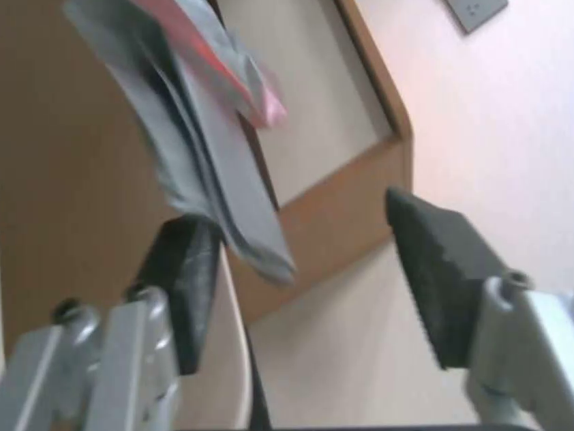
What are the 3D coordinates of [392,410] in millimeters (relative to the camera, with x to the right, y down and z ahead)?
(195, 272, 621)

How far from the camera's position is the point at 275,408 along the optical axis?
69.5 cm

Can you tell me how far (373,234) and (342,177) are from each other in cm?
23.9

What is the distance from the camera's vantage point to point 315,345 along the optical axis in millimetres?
687

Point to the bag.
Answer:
(204, 132)

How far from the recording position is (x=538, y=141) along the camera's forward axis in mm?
615

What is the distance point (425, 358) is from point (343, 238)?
0.24 metres

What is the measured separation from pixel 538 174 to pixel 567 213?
6.7cm

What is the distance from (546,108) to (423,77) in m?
0.22

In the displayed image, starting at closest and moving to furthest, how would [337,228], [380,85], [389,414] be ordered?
[380,85] < [337,228] < [389,414]

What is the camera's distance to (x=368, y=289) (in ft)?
2.20

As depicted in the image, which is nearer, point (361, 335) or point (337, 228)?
point (337, 228)

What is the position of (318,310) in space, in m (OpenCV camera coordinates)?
(0.064, 0.149, 0.697)

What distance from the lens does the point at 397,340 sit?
0.64 metres

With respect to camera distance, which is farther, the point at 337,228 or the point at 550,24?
the point at 550,24

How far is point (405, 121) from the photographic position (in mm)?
359

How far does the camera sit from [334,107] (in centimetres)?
40.4

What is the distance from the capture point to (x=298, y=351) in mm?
697
